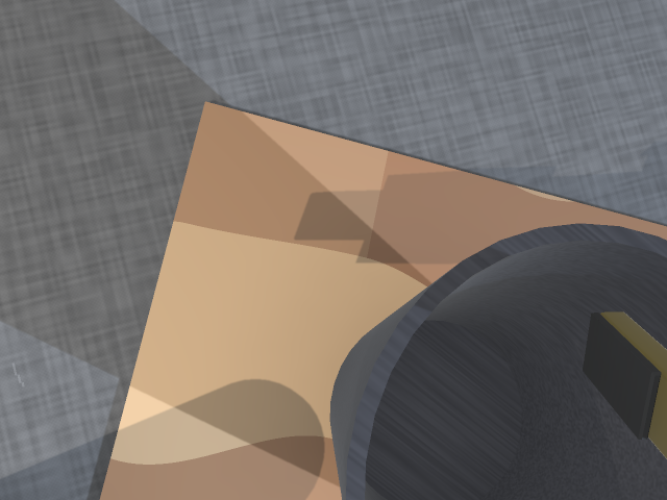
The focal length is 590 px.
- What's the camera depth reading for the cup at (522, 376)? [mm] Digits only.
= 177
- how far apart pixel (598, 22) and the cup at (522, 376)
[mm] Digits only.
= 128
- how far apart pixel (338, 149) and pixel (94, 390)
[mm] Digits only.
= 101
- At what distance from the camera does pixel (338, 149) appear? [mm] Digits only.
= 184
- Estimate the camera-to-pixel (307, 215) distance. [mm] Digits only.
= 179
